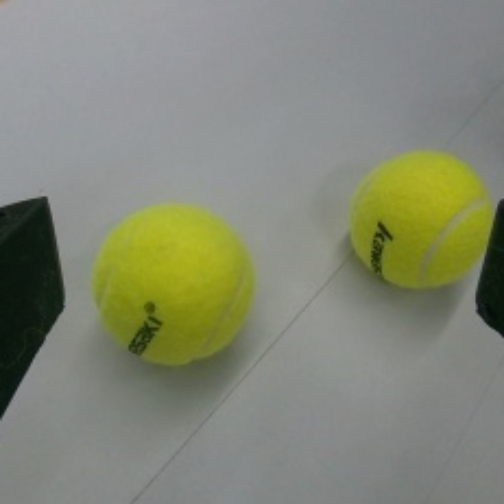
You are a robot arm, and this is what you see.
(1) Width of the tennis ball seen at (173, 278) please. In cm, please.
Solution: 6.1 centimetres.
